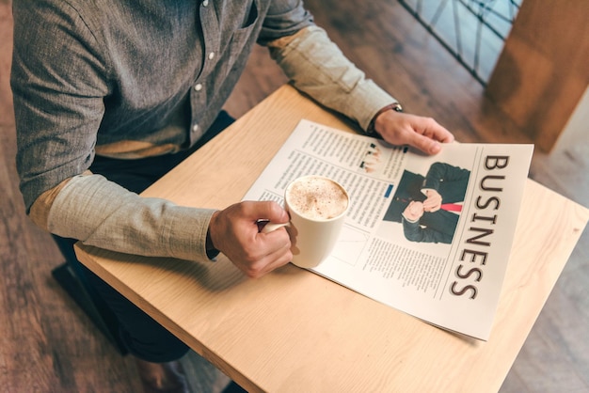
<question>Tell me if the white coffee cup would slide into a 1.6 in opening without touching the sides.
A. Yes
B. No</question>
<answer>B. No</answer>
<question>Can the hand, opened 16 in, get around the newspaper at (x=413, y=247)?
A. Yes
B. No</question>
<answer>A. Yes</answer>
